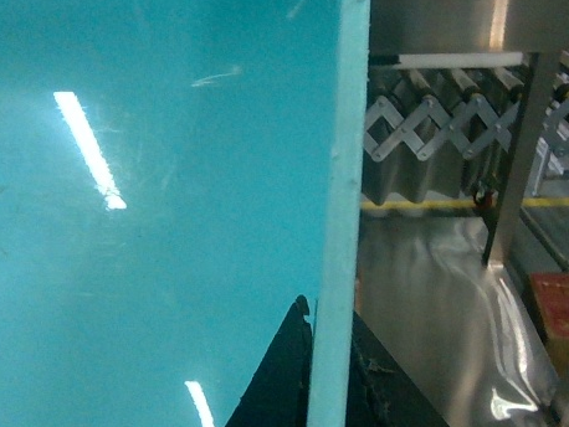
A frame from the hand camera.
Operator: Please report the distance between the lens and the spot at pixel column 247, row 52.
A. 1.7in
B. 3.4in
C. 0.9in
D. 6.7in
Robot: D
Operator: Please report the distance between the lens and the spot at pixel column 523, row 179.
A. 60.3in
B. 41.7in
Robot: B
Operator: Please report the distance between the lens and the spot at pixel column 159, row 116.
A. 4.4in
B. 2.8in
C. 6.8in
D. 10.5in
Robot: C
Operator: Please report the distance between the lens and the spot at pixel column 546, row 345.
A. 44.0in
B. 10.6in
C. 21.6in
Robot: A
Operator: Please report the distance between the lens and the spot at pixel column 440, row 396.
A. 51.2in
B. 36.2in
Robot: B
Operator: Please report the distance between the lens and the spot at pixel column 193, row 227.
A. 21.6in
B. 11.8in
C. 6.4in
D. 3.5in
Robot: C
